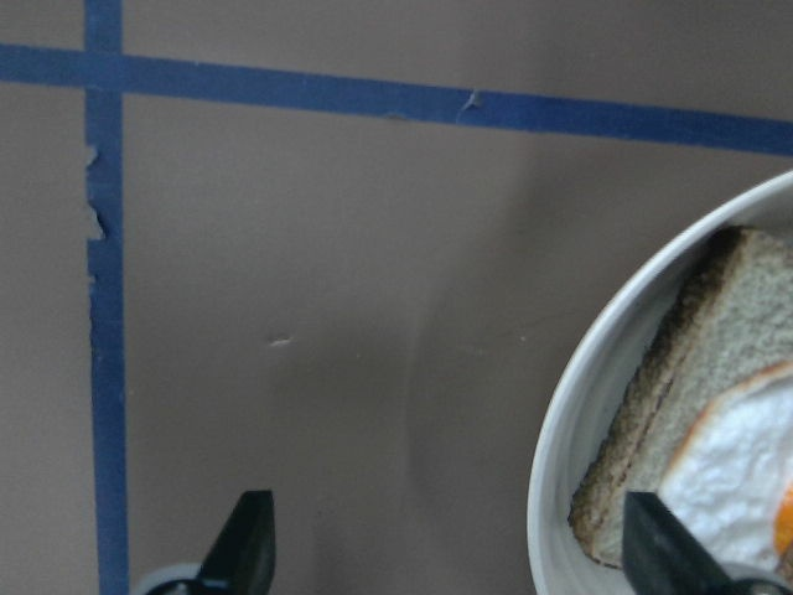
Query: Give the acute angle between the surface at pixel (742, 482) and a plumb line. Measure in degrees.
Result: About 81°.
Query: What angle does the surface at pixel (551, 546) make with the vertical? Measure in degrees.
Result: About 43°.
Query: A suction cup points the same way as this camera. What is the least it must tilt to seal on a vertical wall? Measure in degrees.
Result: About 76°.
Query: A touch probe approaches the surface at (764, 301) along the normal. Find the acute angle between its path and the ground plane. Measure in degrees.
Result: About 86°.
